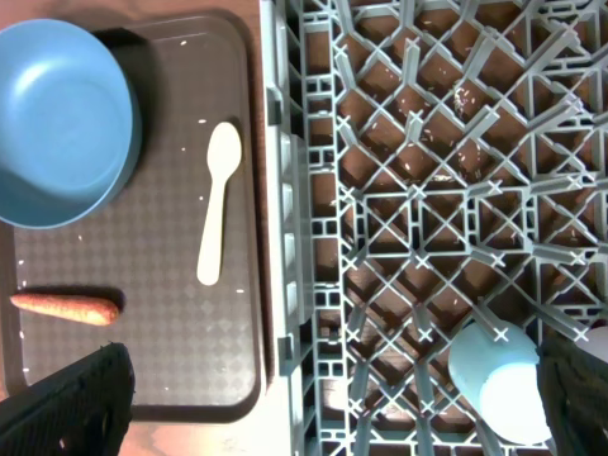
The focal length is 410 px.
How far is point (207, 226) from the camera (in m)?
0.409
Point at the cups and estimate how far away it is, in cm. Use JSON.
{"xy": [498, 379], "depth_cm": 27.7}
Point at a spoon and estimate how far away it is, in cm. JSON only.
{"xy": [217, 200], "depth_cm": 40.7}
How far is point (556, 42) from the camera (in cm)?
30.0
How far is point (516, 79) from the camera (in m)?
0.363
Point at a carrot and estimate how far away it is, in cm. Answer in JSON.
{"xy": [65, 305], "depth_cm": 42.3}
